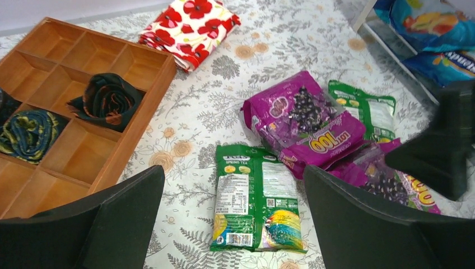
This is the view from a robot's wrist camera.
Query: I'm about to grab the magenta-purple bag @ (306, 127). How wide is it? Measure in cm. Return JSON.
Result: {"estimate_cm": 15.2}
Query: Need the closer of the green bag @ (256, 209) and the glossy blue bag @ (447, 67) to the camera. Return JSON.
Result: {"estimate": "green bag"}
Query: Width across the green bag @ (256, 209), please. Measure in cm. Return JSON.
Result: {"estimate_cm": 12.0}
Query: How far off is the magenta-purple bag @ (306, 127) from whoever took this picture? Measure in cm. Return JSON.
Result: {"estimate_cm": 38.0}
